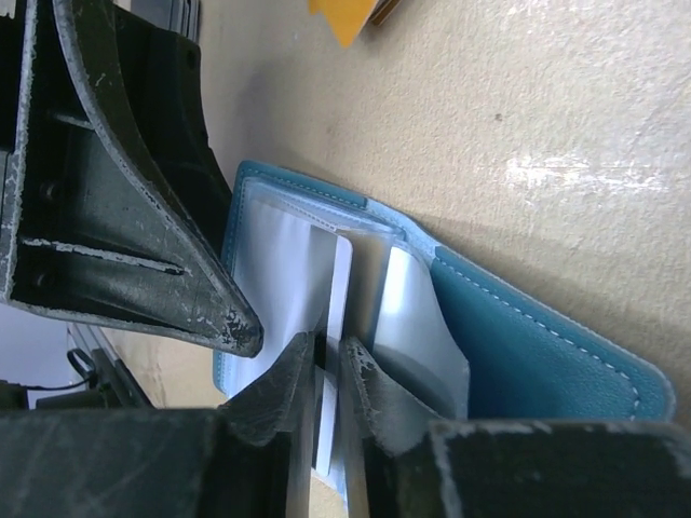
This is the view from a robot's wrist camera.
the card holder near (x=550, y=372) lateral offset = right 0.05 metres
estimated depth of the card holder near (x=550, y=372) = 0.10 metres
